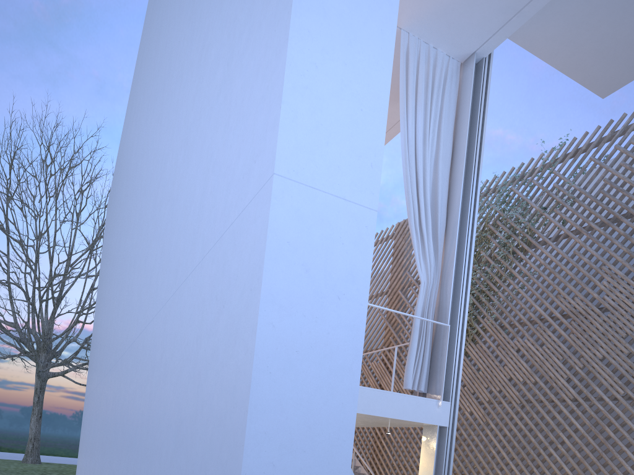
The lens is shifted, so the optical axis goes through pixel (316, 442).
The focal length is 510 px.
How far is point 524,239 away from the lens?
5032 millimetres

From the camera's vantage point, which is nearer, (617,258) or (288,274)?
(288,274)

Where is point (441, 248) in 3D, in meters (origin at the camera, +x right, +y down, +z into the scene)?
(0.84, -1.31, 3.45)

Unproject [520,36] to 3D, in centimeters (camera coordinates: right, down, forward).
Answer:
(139, -278, 349)

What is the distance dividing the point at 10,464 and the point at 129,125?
9313 millimetres

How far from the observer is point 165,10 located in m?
2.64

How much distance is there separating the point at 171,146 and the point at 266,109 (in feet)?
4.03

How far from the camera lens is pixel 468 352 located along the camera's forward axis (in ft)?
18.0

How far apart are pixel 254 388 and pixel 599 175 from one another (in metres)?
6.76

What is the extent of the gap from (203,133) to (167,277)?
0.45 metres

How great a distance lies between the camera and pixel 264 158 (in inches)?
33.0

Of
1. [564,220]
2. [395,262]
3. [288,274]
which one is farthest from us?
[395,262]

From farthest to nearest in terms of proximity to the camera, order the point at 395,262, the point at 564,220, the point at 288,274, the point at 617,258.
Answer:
the point at 395,262
the point at 564,220
the point at 617,258
the point at 288,274

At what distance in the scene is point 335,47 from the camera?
0.83m

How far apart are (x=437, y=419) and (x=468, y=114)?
2.04 meters

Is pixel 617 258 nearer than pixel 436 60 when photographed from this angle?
No

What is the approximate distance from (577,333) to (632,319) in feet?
1.48

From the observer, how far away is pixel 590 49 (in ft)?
11.6

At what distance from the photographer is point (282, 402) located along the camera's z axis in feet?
2.63

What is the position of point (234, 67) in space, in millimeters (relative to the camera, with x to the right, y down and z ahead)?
(-179, -812, 1102)

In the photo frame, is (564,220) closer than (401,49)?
No

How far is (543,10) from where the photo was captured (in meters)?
3.27

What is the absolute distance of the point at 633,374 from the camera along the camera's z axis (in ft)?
13.3
